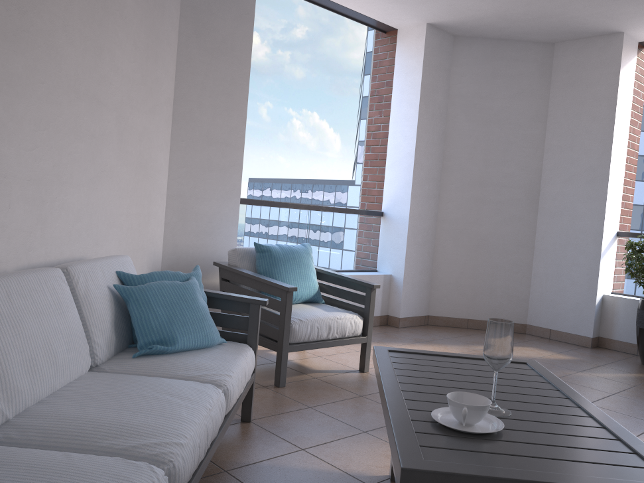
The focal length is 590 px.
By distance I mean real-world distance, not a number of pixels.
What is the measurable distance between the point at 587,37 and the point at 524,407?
477 centimetres

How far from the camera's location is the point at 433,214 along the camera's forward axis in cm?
586

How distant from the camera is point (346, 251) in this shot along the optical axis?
18.3ft

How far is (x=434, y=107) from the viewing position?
5717 mm

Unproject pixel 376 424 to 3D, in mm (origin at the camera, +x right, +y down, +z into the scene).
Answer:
(274, 920, 2968)

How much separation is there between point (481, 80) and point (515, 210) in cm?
134

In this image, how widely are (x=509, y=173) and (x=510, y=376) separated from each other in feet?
13.0

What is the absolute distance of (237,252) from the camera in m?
3.91

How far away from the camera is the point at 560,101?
5738 millimetres

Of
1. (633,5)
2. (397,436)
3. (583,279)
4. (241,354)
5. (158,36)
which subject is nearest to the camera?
(397,436)

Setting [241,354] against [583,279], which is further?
[583,279]

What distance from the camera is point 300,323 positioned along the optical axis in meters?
3.53

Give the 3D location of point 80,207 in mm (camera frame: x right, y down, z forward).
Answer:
(-1080, -150, 2631)

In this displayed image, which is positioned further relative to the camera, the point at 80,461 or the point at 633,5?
the point at 633,5

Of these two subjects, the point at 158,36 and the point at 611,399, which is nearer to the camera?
the point at 158,36

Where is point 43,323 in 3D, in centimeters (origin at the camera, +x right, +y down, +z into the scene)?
(-87, 26, 185)

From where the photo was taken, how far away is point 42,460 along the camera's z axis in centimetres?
135

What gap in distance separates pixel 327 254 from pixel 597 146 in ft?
8.89

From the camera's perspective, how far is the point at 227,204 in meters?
4.20

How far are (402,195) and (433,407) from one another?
13.1ft

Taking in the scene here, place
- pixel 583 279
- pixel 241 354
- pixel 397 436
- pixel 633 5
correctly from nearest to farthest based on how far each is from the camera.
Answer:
1. pixel 397 436
2. pixel 241 354
3. pixel 633 5
4. pixel 583 279

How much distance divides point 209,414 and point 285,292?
5.19 feet

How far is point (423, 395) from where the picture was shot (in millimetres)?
1933
